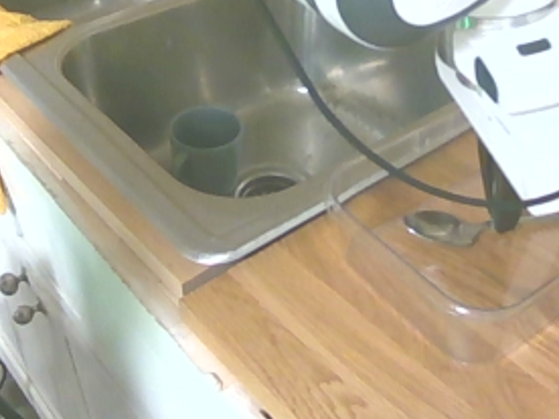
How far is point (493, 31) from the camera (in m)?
0.500
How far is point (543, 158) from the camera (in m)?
0.490
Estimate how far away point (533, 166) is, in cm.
49.2
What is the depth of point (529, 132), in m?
0.486
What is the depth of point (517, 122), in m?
0.489
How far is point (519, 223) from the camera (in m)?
0.640
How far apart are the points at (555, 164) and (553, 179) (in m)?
0.010
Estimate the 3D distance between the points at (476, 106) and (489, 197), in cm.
9.2
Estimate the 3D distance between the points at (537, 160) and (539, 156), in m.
0.003
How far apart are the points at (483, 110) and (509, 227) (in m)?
0.124
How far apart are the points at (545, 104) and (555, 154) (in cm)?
3.4
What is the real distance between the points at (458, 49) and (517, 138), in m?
0.070
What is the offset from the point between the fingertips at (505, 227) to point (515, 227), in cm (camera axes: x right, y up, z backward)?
0.6, 0.1, 0.9
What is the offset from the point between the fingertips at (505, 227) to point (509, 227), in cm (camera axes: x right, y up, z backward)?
0.0, 0.1, 1.1
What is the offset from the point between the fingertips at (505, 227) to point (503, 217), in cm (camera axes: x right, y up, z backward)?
-0.7, 1.1, 2.2
